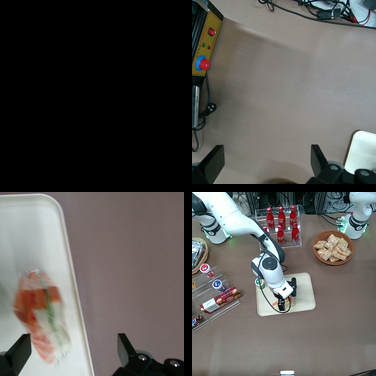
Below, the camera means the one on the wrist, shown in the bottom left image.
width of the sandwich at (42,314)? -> 6.7 centimeters.
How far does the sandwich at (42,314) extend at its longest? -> 15.4 centimeters.
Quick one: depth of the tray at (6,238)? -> 23.8 centimeters.
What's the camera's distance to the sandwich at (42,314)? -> 22.1 centimeters.
